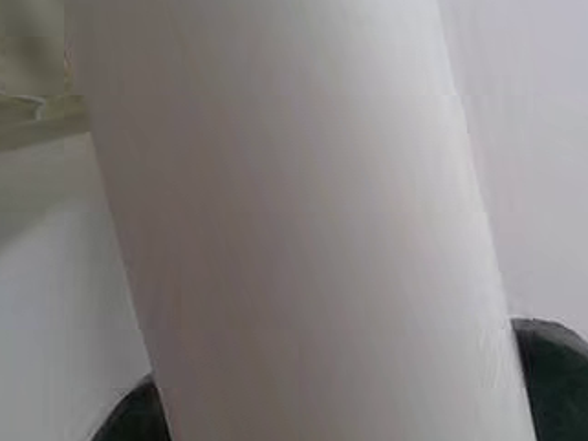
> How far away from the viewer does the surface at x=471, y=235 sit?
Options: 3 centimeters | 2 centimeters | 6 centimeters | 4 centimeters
6 centimeters
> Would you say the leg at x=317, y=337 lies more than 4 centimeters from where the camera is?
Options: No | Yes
Yes
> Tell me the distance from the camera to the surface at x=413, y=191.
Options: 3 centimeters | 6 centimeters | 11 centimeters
6 centimeters
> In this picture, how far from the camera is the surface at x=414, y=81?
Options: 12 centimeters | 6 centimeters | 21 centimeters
6 centimeters
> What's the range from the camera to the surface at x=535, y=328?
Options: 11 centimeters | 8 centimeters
8 centimeters
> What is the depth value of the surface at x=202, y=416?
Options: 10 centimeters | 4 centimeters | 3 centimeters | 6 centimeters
6 centimeters
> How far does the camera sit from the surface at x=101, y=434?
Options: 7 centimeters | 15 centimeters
7 centimeters
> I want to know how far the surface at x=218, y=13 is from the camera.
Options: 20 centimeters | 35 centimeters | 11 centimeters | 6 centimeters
6 centimeters
